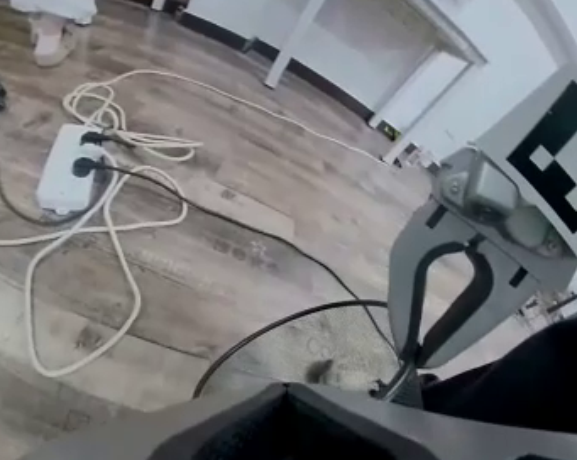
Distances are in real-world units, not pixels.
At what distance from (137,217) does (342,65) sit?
5.285ft

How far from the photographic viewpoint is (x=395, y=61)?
4.685 ft

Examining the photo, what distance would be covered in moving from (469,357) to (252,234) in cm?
87.1

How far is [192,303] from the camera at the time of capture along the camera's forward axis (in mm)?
389

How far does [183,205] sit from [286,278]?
0.26 meters

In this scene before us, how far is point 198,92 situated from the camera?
2.719 feet

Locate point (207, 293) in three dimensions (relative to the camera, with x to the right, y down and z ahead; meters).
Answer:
(-0.139, 0.107, 0.415)

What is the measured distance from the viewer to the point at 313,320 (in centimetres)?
49.4

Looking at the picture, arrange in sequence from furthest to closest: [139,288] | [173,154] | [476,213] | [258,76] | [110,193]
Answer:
[258,76] > [173,154] > [110,193] > [139,288] > [476,213]

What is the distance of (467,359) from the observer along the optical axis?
2.377 feet

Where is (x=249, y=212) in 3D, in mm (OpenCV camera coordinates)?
(-90, -42, 591)

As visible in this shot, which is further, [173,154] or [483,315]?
[173,154]

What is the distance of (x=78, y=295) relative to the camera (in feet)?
0.99

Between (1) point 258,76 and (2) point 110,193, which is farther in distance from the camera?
(1) point 258,76

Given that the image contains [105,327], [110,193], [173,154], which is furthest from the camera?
[173,154]

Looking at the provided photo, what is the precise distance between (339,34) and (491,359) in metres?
1.88

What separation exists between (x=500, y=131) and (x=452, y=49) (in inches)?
58.40

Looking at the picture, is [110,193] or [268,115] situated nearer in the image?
[110,193]

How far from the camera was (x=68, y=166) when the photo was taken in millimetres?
379

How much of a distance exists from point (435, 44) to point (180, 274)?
1794 millimetres

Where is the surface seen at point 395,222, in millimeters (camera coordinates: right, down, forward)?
(422, -36, 977)

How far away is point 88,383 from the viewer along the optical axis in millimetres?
243

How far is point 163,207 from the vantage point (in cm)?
47.5
